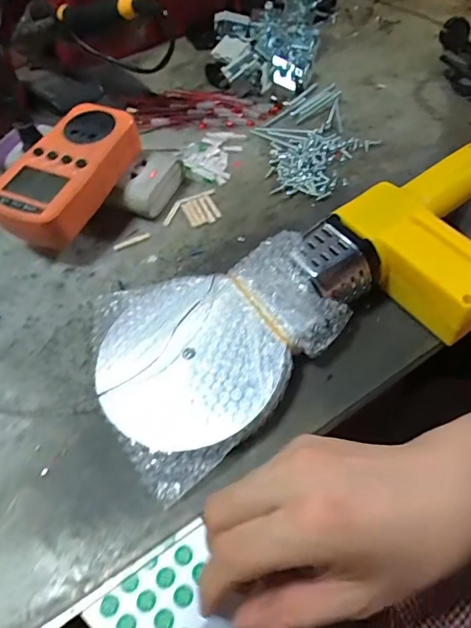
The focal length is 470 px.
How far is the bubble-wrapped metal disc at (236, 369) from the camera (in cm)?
30.0
